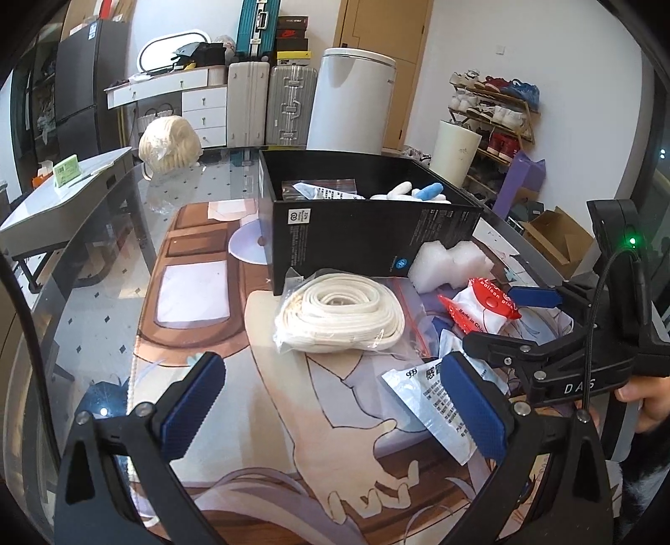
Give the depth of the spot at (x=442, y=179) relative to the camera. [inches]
9.1in.
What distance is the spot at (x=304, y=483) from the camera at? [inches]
3.7in.
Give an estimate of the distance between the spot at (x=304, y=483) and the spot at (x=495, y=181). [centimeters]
181.3cm.
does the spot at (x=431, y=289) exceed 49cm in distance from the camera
No.
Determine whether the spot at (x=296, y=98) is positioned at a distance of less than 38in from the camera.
No.
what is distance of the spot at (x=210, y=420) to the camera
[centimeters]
11.0cm.
